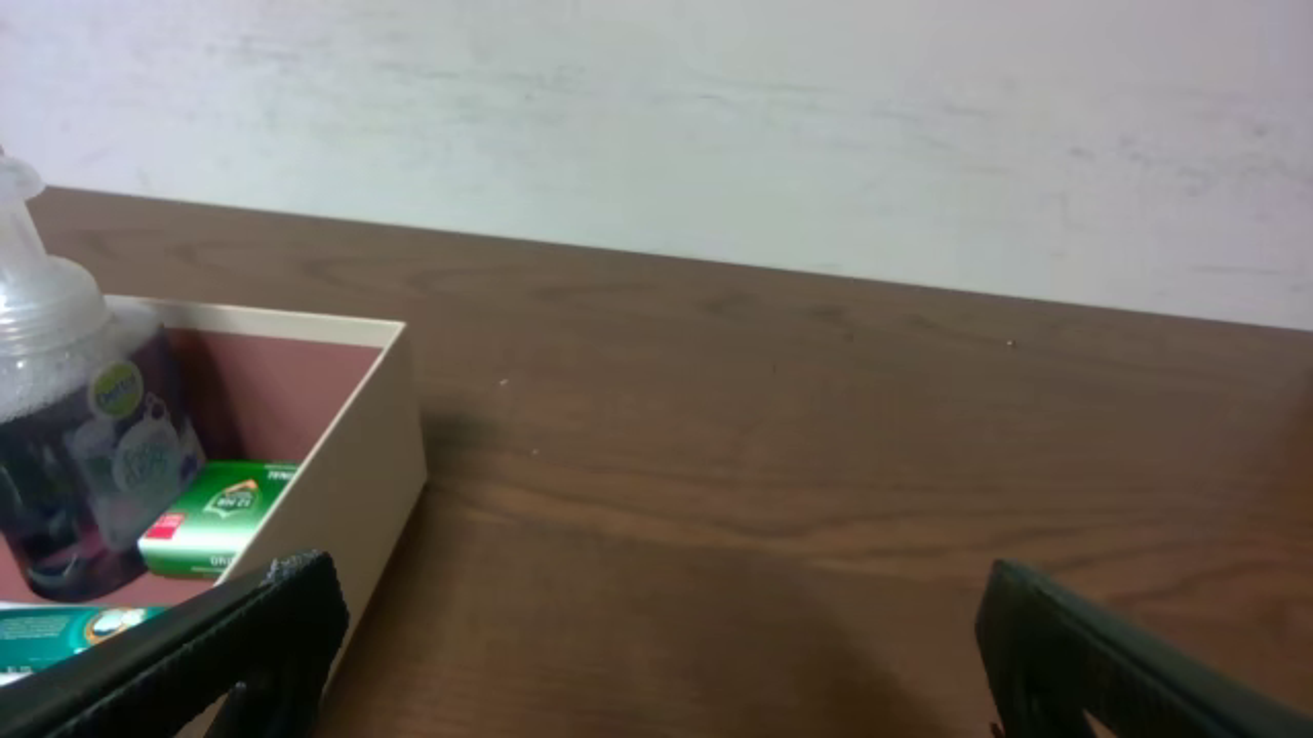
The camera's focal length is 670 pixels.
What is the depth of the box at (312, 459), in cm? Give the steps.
Physical size ≈ 13.9 cm
Edges: (274, 312), (356, 623)
Size in pixels = √((356 - 274)² + (623 - 312)²) = 322 px
Distance from the camera = focal length · physical size / size in pixels = 670 · 13.9 / 322 = 28.9 cm
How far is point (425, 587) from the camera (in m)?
0.286
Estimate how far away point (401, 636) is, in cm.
26.5
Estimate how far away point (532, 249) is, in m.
0.598
